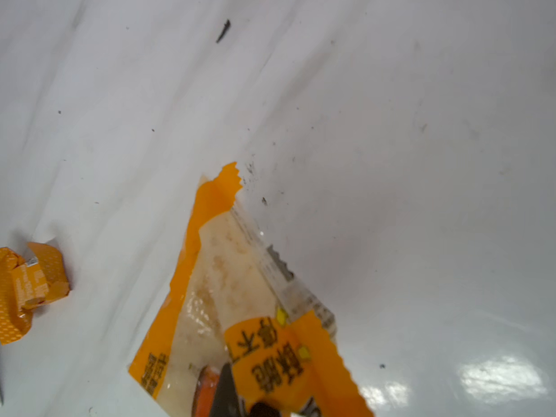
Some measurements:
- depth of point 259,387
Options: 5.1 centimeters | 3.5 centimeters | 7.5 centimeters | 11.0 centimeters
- 7.5 centimeters
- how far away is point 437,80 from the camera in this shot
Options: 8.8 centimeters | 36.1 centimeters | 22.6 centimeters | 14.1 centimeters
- 14.1 centimeters
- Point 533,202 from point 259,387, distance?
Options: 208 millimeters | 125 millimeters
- 125 millimeters
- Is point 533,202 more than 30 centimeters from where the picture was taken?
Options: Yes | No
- No
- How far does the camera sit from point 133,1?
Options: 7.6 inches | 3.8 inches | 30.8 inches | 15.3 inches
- 7.6 inches
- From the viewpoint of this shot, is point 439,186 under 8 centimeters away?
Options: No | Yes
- No
